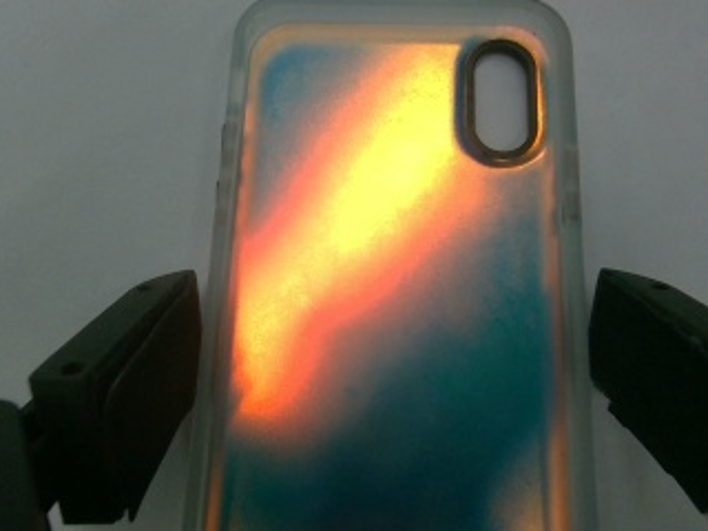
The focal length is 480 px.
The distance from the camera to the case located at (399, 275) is 9.2 cm.
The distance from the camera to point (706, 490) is 6.2 cm.
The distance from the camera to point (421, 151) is 9.6 cm.
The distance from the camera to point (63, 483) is 6.1 cm.
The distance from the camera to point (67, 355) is 6.2 cm.
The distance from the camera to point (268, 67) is 10.4 cm.
